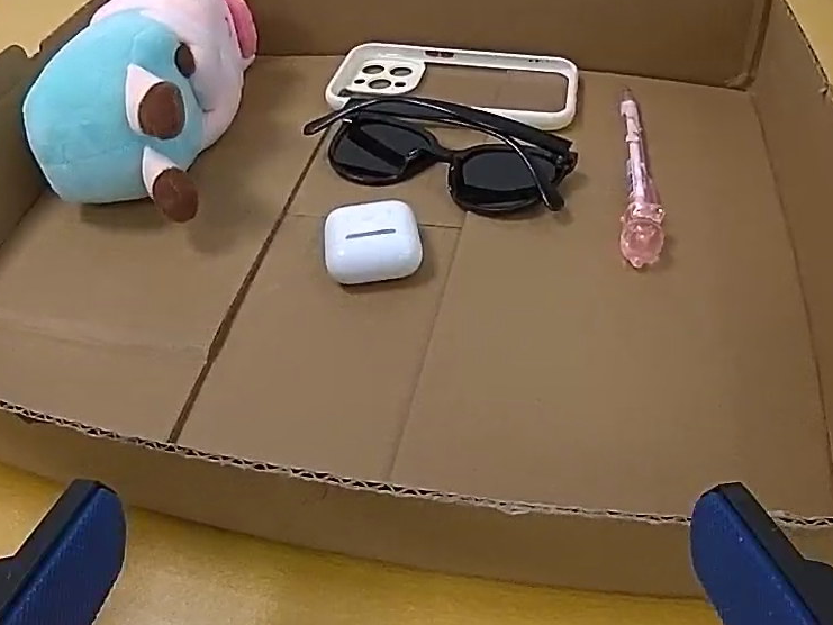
Down or up in the picture: which way must the white earbud case near <370, 241> go to end up at the cream phone case near <451, 81>?
up
In this gripper camera view, is the white earbud case near <370, 241> narrow enough to fit between fingers that open to 0.02 meters?
nope
